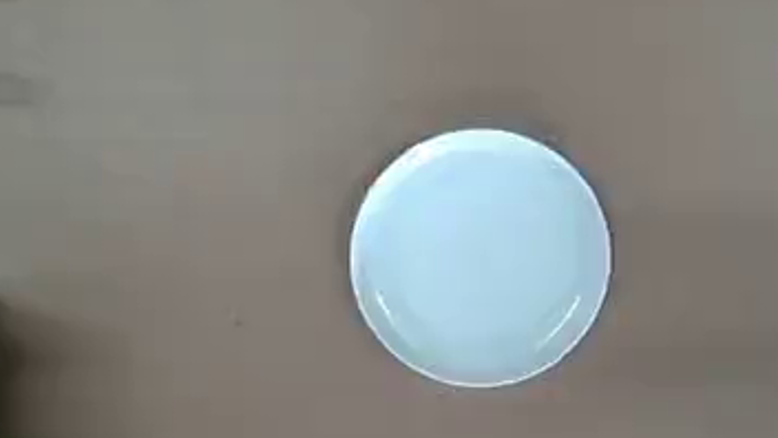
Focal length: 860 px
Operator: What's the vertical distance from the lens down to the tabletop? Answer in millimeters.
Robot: approx. 622 mm
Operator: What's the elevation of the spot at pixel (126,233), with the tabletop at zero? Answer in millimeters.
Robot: approx. 0 mm
